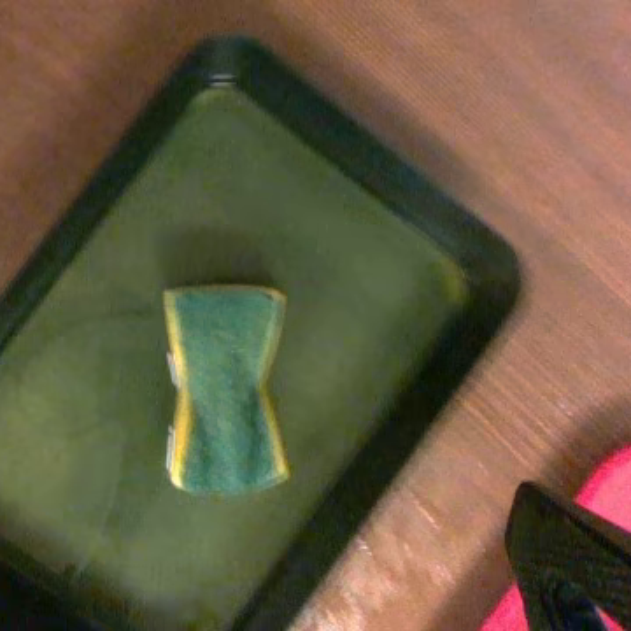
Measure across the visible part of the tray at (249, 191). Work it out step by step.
True size: about 19.1 cm
Opposite edges: (26, 265), (360, 521)
Apparent size = sqrt((360 - 26)^2 + (521 - 265)^2) = 421 px
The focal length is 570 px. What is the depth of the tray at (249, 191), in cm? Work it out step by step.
Distance from the camera = focal length * true size / apparent size = 570 * 19.1 / 421 = 25.9 cm
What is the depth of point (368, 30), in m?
0.29
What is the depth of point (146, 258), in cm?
27.9
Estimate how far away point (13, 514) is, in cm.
27.2
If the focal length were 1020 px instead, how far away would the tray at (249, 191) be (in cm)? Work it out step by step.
Distance from the camera = focal length * true size / apparent size = 1020 * 19.1 / 421 = 46.3 cm
